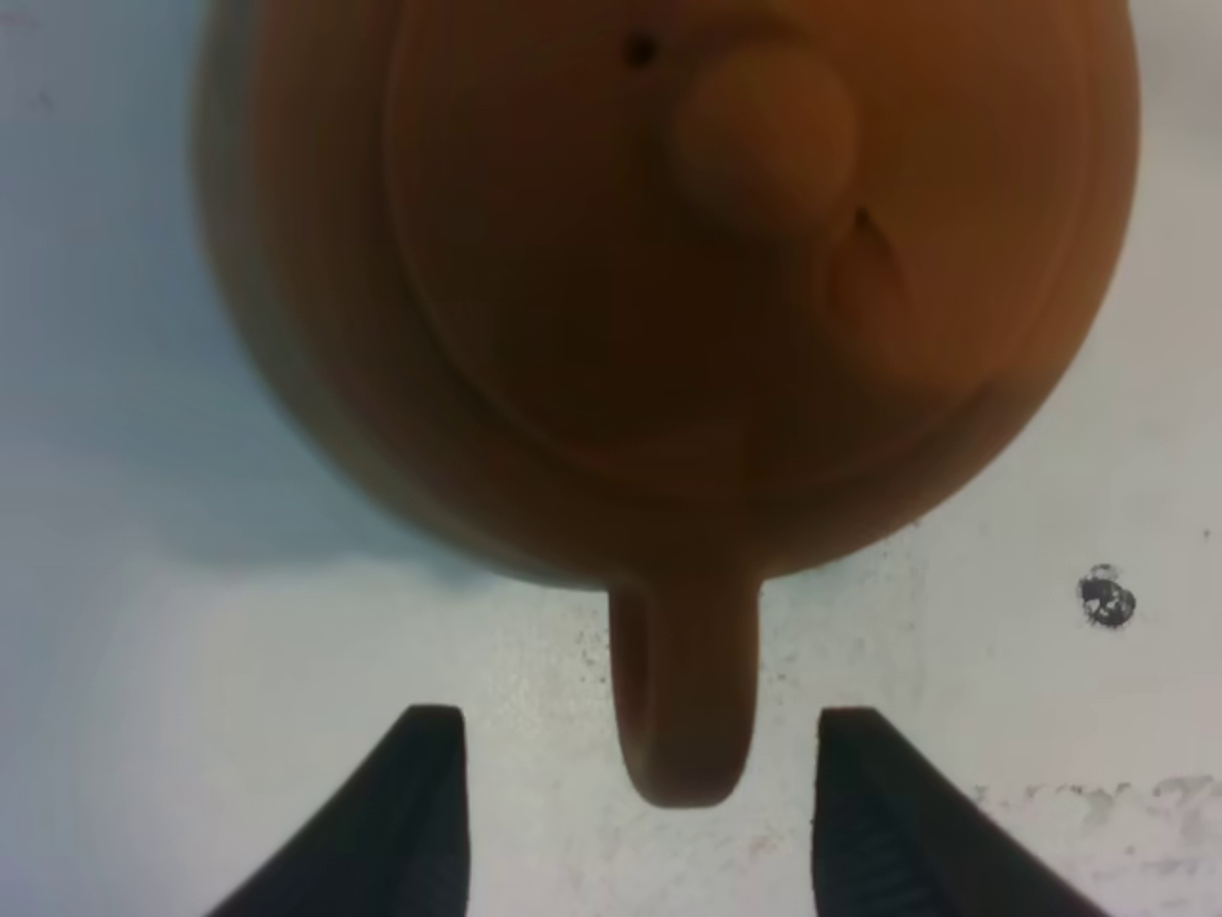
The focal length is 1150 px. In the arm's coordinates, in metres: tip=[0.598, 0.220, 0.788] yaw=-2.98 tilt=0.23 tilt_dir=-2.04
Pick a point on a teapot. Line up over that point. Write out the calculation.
Teapot: pixel (652, 289)
Going straight down, the gripper lands at: (653, 748)
Offset right in the image ~ -0.004 m
Offset up in the image ~ 0.050 m
Image right, in the arm's axes = (cos(yaw), sin(yaw)) = (cos(-2.98), sin(-2.98)) = (-0.987, -0.161)
Image up, in the arm's axes = (-sin(yaw), cos(yaw)) = (0.161, -0.987)
Move = offset right * image right + offset up * image up = -0.004 * (-0.987, -0.161) + 0.050 * (0.161, -0.987) = (0.012, -0.049) m
Goal = tip + move = (0.598, 0.220) + (0.012, -0.049) = (0.610, 0.171) m
Distance to move = sqrt(0.012**2 + (-0.049)**2) = 0.050 m
Lined up before the move (within 0.02 m)? 0.050 >= 0.02, so no
